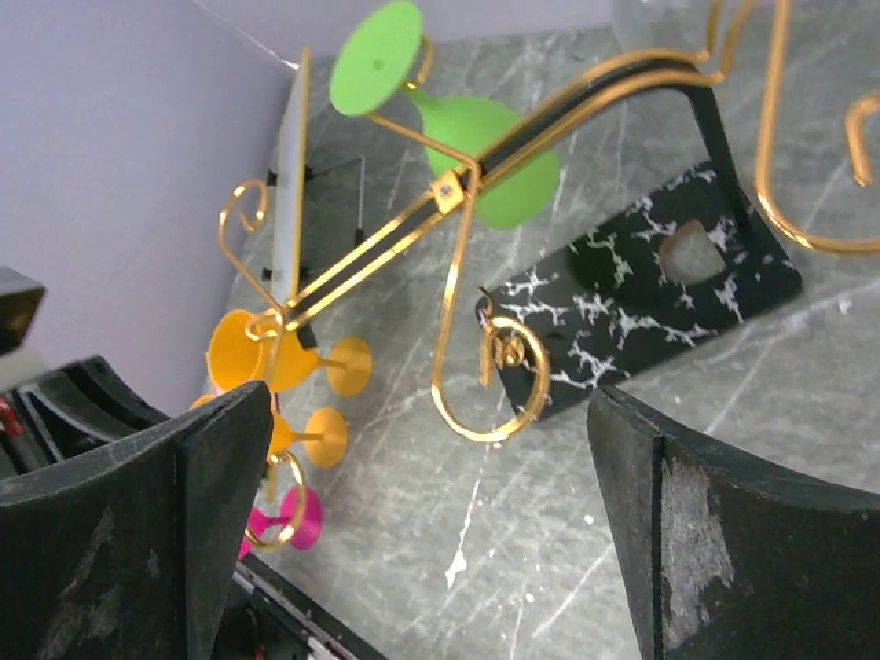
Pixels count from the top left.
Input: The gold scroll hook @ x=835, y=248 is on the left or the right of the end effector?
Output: right
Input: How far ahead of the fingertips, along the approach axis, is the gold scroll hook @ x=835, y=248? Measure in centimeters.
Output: 22.4
